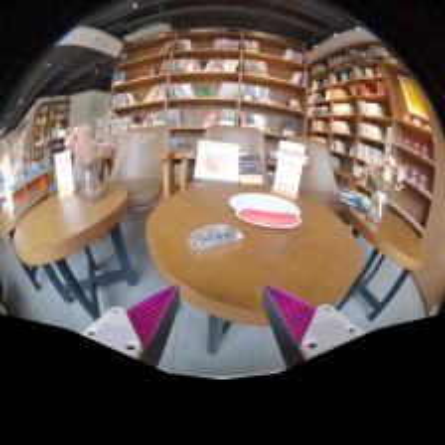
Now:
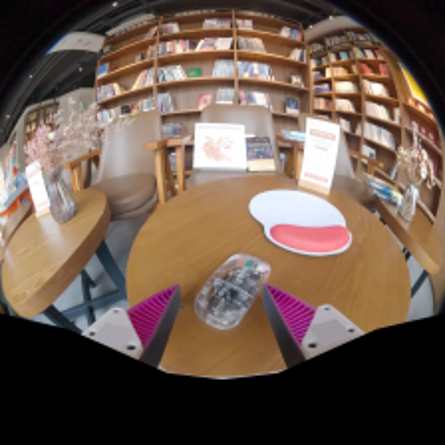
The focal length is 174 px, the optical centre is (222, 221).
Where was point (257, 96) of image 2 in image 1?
[256, 118]
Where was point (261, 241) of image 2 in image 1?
[231, 217]
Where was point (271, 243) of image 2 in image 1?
[237, 218]
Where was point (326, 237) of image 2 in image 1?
[276, 217]
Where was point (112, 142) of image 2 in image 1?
[126, 148]
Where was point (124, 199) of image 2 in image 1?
[136, 196]
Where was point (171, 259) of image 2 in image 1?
[175, 221]
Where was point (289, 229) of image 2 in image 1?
[251, 211]
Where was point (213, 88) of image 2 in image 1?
[218, 108]
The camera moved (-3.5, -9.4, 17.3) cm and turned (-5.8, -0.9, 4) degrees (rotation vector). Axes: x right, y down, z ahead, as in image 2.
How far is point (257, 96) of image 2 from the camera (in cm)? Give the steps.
In image 1: (256, 118)
Lens distortion: too large to triangulate
Depth by eye ≈ 151.1 cm
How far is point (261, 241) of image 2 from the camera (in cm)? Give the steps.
In image 1: (231, 217)
Lens distortion: small
With the camera's turn undone = (231, 217) rotated by (5.8, 0.9, -4) degrees = (233, 199)
Disparity in y = 199 - 241 = -42 px
Pixels from centre = 199 - 221 = -22 px
Depth = (focal length · move down - pixels from centre · move ahead) / disparity = (174 · (-9.4) - (-22) · 17.3) / (-42) = (-1635.6 - (-380.6)) / (-42) = -1255 / (-42) = 29.9 cm
